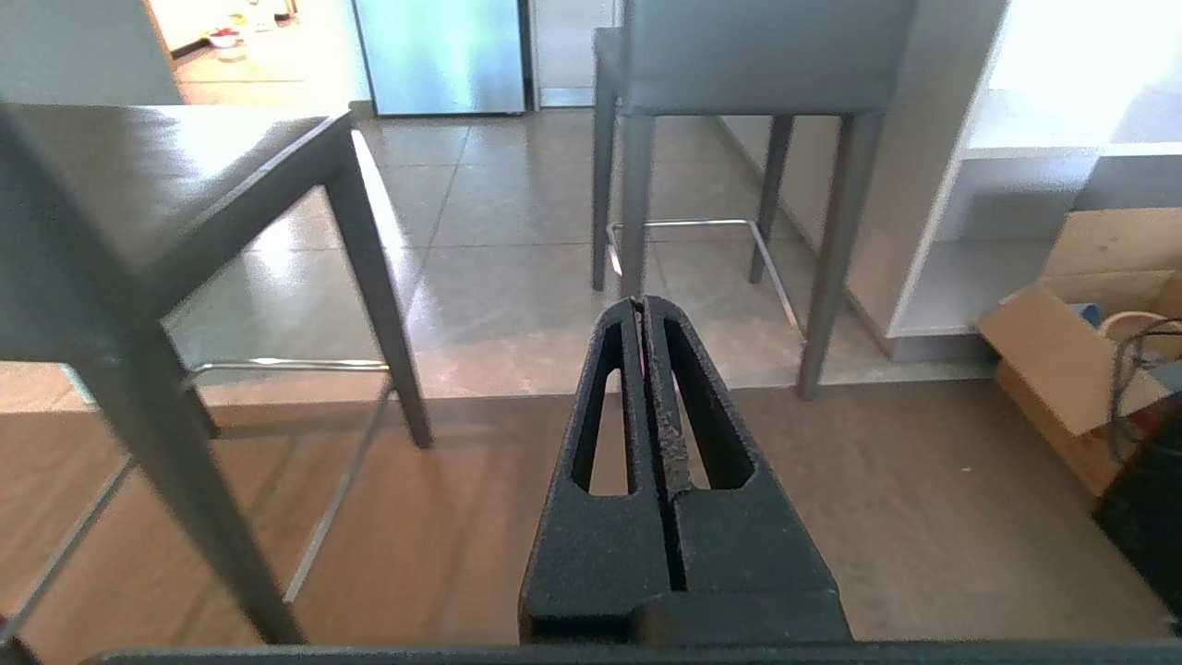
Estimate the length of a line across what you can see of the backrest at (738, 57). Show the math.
Actual size ≈ 36.6 cm
Edge pixels: (624, 57), (900, 57)
Size in pixels = 900 − 624 = 276 px
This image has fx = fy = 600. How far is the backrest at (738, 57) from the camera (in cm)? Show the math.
Depth = focal length × actual size / size in pixels = 600 × 36.6 / 276 = 79.6 cm
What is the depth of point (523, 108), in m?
2.48
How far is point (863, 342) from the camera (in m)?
1.28
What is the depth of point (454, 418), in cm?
110.0
